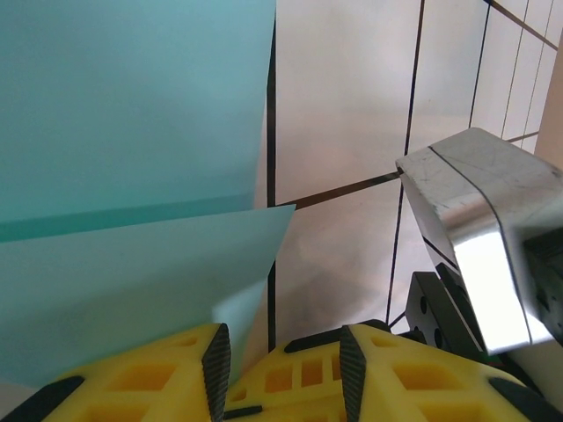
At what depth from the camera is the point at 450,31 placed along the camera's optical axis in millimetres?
192

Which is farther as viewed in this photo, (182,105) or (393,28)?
(393,28)

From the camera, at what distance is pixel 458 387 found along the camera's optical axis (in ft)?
0.202

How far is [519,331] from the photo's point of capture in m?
0.072

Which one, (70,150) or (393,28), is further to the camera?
(393,28)

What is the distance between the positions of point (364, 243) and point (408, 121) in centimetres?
6.7

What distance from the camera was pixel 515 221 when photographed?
2.37 inches

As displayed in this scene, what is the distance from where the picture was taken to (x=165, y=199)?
90 millimetres

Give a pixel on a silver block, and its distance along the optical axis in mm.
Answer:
(471, 220), 64 mm

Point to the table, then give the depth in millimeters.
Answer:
(343,105), 136 millimeters

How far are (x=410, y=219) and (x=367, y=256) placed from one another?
1.92 inches

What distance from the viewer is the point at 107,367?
67 mm

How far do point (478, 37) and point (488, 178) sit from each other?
0.209 metres

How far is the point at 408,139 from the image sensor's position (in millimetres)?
183

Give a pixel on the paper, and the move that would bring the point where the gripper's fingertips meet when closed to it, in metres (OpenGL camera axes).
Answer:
[133,105], offset (-0.035, 0.059, 0.015)

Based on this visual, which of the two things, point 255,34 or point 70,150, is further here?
point 255,34

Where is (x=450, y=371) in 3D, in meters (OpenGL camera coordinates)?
(0.033, -0.030, -0.066)

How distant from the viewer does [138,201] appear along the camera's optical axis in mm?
85

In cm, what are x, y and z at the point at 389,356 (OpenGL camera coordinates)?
(2.2, -2.9, -7.1)

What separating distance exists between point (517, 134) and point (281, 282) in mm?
363
